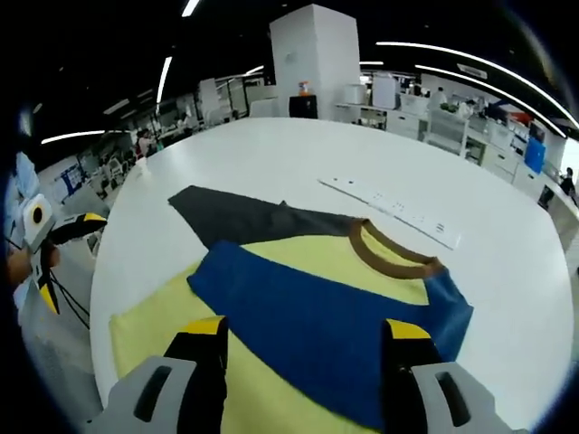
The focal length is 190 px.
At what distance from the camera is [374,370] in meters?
0.128

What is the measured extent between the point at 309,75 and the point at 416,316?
9.868ft

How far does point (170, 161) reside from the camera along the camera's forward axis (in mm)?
760

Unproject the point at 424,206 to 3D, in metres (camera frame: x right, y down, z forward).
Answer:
(0.231, -0.048, 0.300)

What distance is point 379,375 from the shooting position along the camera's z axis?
12.3cm

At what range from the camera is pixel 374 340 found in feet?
0.493

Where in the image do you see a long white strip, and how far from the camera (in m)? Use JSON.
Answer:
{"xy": [388, 207], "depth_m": 0.305}

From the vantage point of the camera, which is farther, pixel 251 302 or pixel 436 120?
pixel 436 120

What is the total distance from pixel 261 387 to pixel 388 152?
2.090 ft

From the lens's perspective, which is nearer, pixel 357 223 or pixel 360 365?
pixel 360 365

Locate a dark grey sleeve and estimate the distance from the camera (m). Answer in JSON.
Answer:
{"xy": [240, 215], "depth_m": 0.321}

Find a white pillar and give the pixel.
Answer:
[311, 55]

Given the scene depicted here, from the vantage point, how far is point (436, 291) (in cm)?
17.3

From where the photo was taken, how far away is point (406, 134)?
166.8 cm

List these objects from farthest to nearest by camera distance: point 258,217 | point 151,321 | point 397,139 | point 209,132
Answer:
1. point 209,132
2. point 397,139
3. point 258,217
4. point 151,321

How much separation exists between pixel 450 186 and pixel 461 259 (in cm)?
25.3

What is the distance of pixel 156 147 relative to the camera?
2.984 metres

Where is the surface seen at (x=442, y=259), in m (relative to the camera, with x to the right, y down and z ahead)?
(0.197, 0.038, 0.210)

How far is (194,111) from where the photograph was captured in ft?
13.095

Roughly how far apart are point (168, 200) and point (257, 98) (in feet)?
20.074
